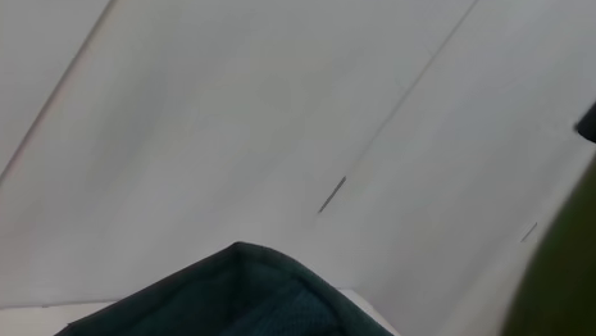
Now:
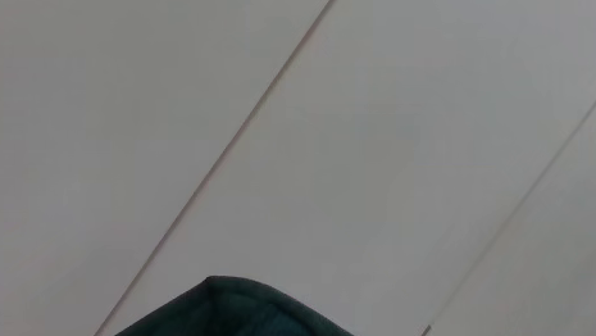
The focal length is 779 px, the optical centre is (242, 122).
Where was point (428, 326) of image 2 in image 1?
[342, 179]
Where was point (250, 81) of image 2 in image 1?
out of view
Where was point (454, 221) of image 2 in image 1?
[365, 78]
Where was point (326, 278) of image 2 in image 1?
[228, 146]
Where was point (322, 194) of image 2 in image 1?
[216, 63]
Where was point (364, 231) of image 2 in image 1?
[267, 97]
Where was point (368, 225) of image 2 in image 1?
[271, 90]
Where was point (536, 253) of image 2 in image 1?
[453, 100]
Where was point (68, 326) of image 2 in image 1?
out of view
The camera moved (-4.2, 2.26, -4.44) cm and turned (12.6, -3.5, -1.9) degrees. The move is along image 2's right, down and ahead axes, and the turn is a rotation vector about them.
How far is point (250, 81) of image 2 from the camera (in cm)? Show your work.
Same point in image 1: out of view, so can't triangulate
Estimated depth ~ 45.5 cm
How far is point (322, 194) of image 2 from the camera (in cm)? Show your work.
Same point in image 1: (216, 63)
Lens distortion: small
With the camera's turn undone = (216, 63) rotated by (-12.6, 3.5, 1.9) degrees = (263, 235)
Parallax in x = 263 - 322 = -59 px
Pixels from centre = 263 - 242 = 21 px
Depth = (focal length * move right - pixels from centre * move ahead) / parallax = (779 * (-4.2) - 21 * (-4.44)) / (-59) = (-3271.8 - (-93.24)) / (-59) = -3178.56 / (-59) = 53.9 cm
